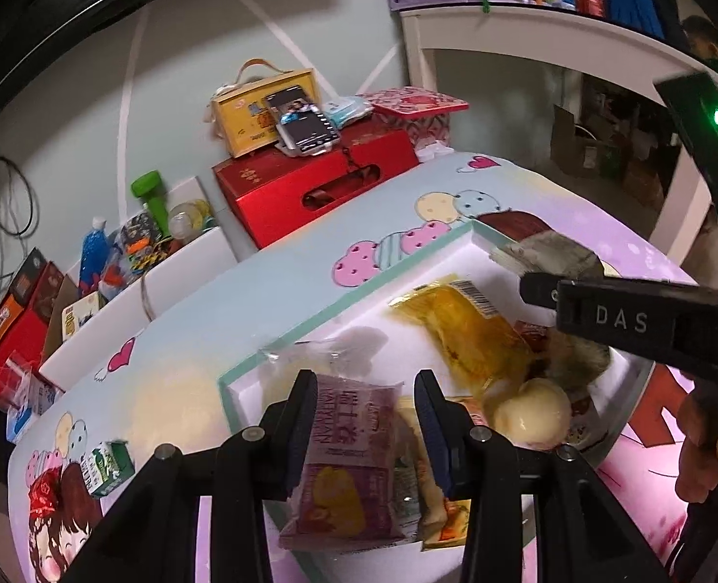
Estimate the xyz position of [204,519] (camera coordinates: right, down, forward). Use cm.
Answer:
(-12.5, 18.1, 16.3)

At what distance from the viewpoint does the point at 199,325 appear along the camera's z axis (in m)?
0.307

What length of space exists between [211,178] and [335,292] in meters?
0.487

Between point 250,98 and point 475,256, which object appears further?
point 250,98

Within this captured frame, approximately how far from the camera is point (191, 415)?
0.231 meters

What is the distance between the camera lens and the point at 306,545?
0.111 metres

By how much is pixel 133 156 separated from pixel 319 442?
66.4cm

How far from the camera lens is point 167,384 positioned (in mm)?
257

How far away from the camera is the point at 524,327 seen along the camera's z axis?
0.219m

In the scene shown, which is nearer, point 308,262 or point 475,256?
point 475,256

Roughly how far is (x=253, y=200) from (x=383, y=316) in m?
0.280

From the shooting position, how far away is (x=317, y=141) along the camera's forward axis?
442 millimetres

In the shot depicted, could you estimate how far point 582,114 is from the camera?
3.724ft

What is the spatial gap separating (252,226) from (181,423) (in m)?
0.295

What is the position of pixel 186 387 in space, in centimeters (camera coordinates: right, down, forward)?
(-17.3, 9.5, 25.2)

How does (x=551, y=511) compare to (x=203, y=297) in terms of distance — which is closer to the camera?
(x=551, y=511)

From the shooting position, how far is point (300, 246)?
36.9cm
